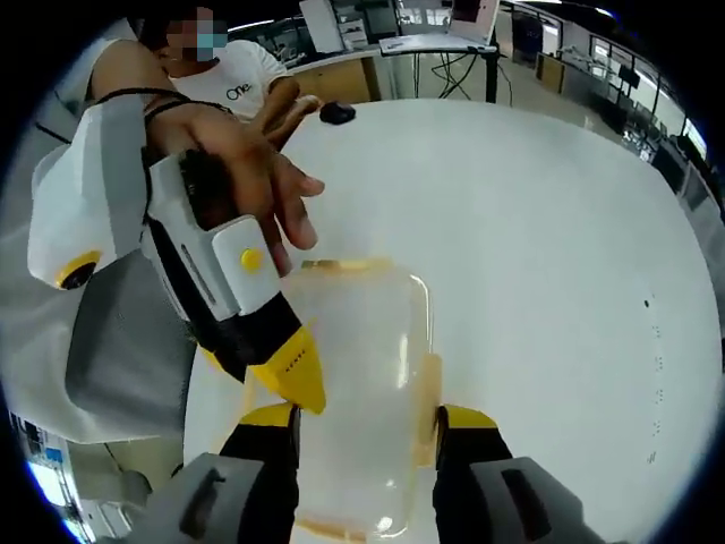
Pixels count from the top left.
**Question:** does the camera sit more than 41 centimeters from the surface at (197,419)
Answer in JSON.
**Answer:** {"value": false}

